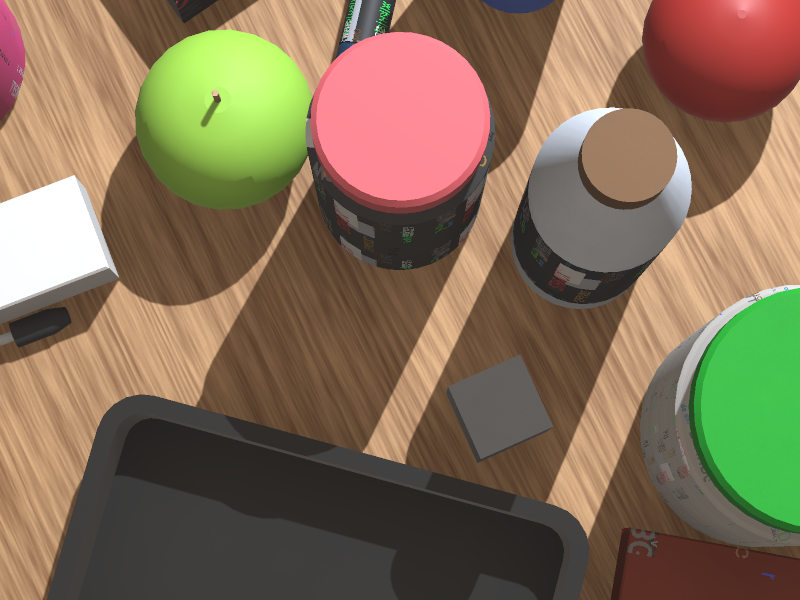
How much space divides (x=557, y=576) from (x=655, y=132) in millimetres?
211

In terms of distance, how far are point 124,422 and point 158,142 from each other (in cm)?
10.7

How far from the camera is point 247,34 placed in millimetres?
699

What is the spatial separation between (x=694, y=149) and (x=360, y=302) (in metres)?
0.148

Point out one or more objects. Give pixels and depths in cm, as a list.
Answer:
- ball (723, 55): 68.3 cm
- plug (36, 326): 72.0 cm

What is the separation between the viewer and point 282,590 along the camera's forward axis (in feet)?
2.339

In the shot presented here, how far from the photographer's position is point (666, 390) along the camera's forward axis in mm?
656

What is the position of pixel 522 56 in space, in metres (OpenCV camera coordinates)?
(0.050, -0.099, 0.746)

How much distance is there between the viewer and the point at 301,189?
73.8 cm

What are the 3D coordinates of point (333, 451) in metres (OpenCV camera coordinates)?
(-0.025, 0.057, 0.693)

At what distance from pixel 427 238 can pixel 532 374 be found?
0.092 m

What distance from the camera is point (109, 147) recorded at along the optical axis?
74.0 centimetres

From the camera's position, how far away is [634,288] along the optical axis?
733 millimetres

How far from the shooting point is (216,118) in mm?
677

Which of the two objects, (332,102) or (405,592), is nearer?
(332,102)

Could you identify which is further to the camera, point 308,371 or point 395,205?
point 308,371

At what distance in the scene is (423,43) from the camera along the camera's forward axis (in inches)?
24.25
